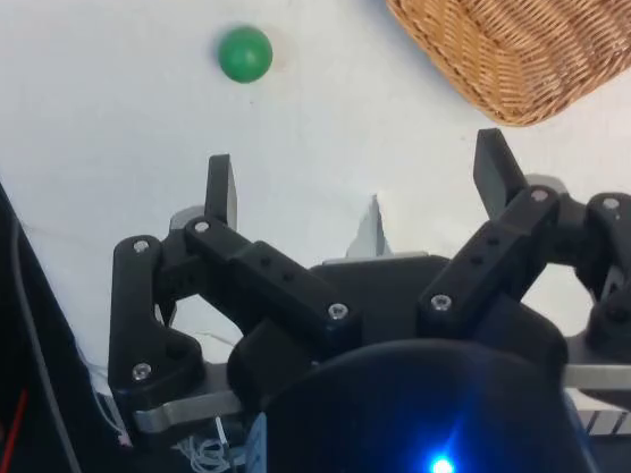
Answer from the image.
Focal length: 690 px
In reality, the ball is 4.4 centimeters wide.
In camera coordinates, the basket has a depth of 55.2 centimeters.
